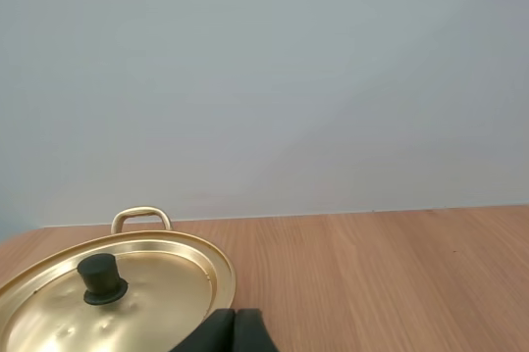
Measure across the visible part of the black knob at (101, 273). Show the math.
Actual span ~ 3.2 cm
Endpoints: (96, 253), (108, 302)
Span in the image = sqrt((108 - 96)**2 + (302 - 253)**2) = 50 px
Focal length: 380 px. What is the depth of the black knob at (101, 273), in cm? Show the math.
Distance from the camera = focal length * actual span / span in the image = 380 * 3.2 / 50 = 24.3 cm
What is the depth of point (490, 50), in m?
0.407
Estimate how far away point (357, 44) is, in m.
0.401
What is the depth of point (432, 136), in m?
0.454
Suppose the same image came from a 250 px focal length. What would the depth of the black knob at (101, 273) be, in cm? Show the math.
Distance from the camera = focal length * actual span / span in the image = 250 * 3.2 / 50 = 16.0 cm
